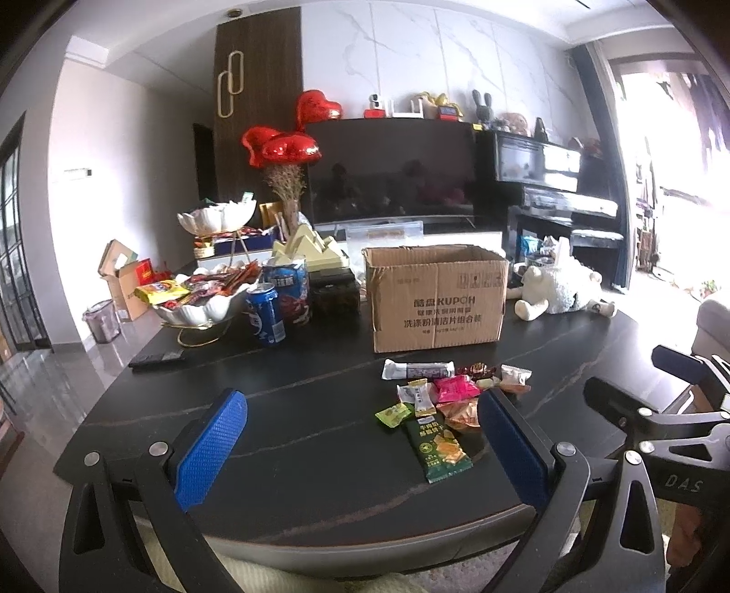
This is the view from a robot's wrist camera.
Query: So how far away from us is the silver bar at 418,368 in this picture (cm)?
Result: About 40.5 cm from the camera.
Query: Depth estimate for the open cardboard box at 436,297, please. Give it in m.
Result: Looks like 0.422 m.
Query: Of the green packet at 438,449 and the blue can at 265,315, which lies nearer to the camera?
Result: Closer: the green packet
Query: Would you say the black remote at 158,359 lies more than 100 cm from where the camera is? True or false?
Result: false
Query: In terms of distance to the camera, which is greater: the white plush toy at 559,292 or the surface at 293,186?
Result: The surface at 293,186.
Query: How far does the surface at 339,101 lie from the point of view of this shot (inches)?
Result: Depth: 60.6 in.
